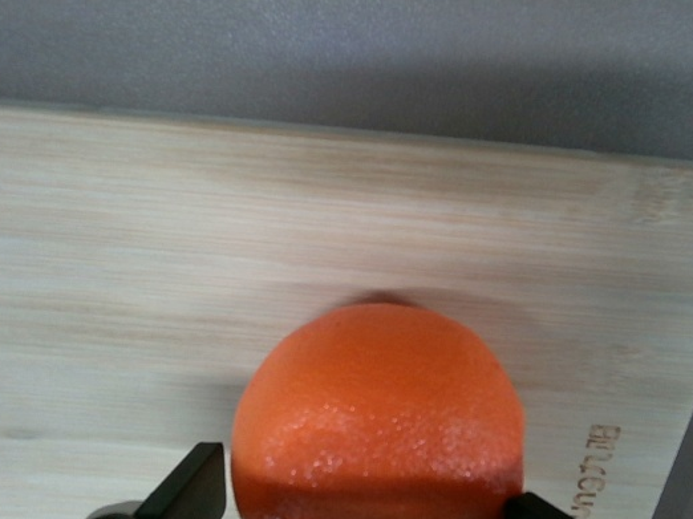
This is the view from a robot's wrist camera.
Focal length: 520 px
Question: What's the offset between my fingertips and the orange, per axis of my own frame?
A. 4 millimeters to the right, 30 millimeters down and 50 millimeters back
B. 4 millimeters to the right, 30 millimeters up and 50 millimeters back
Answer: B

Question: How far above or below the gripper's pointing line does the wooden cutting board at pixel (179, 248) sit in the in-hand camera?
A. 73 millimeters up
B. 73 millimeters down
Answer: A

Question: The gripper must shift which way to line up with the wooden cutting board, left or right?
A. right
B. left
Answer: B

